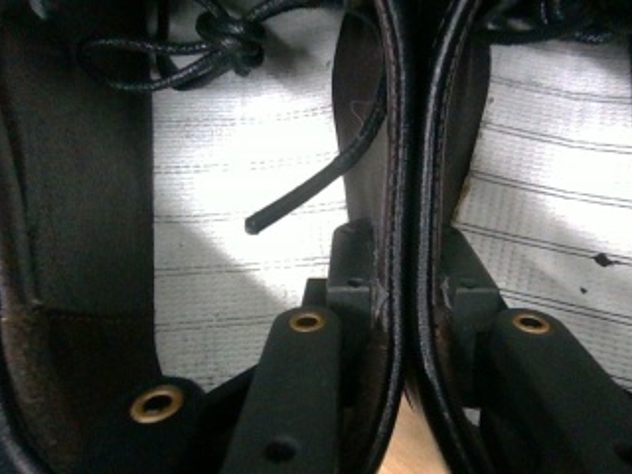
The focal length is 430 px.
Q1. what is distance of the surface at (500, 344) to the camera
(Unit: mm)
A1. 68

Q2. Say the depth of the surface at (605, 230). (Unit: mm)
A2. 164

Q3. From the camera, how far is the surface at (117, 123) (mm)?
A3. 169

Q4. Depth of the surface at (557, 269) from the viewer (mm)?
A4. 160

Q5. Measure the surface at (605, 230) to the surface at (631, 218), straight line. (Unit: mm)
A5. 12

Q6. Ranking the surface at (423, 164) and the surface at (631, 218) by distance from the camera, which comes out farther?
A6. surface at (631, 218)

